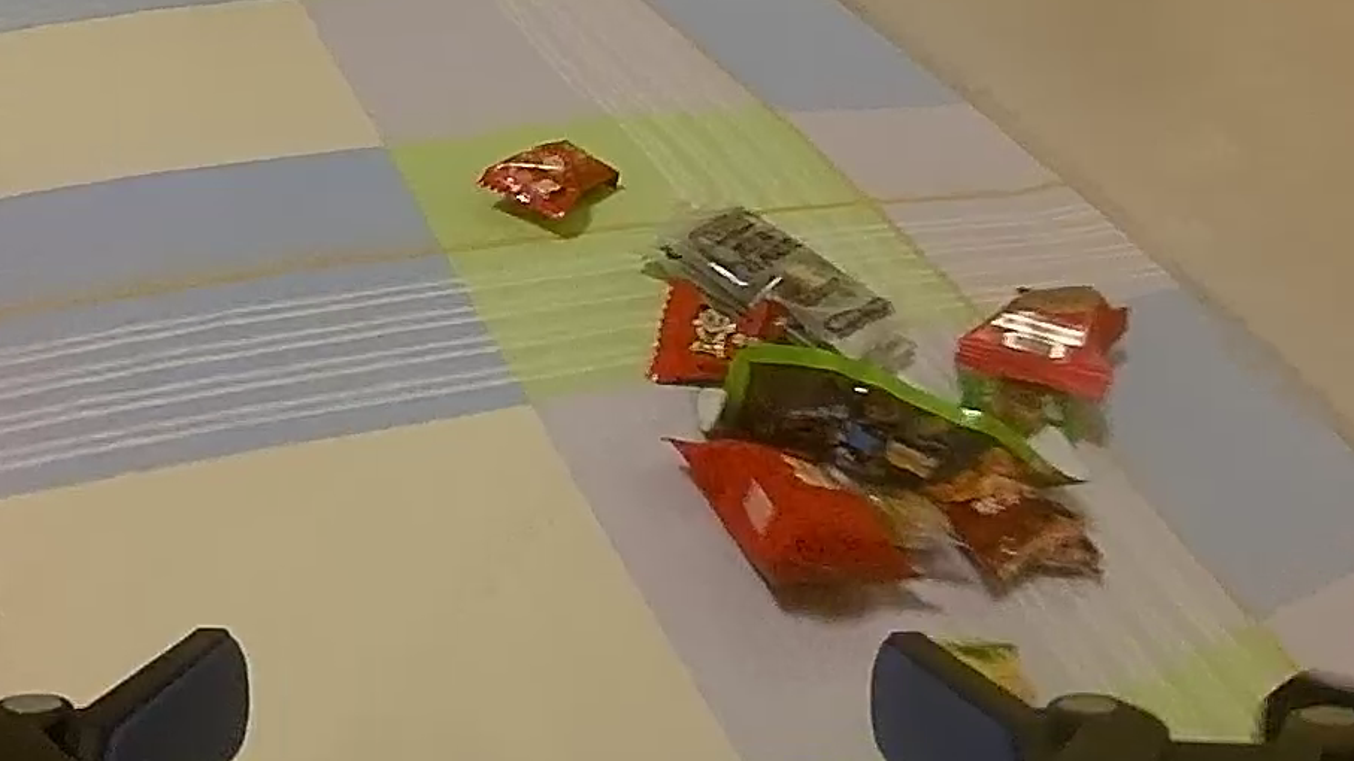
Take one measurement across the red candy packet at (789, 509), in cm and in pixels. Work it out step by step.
Actual size: about 3.0 cm
Edges: (738, 544), (836, 479)
Size in the image = sqrt((836 - 738)^2 + (544 - 479)^2) = 118 px
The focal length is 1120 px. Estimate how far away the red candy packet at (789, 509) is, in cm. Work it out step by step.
Depth = focal length * actual size / size in the image = 1120 * 3.0 / 118 = 28.5 cm
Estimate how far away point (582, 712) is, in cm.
24.9
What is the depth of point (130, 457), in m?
0.289
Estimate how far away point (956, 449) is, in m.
0.299
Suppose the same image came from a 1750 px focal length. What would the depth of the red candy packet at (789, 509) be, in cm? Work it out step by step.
Depth = focal length * actual size / size in the image = 1750 * 3.0 / 118 = 44.5 cm
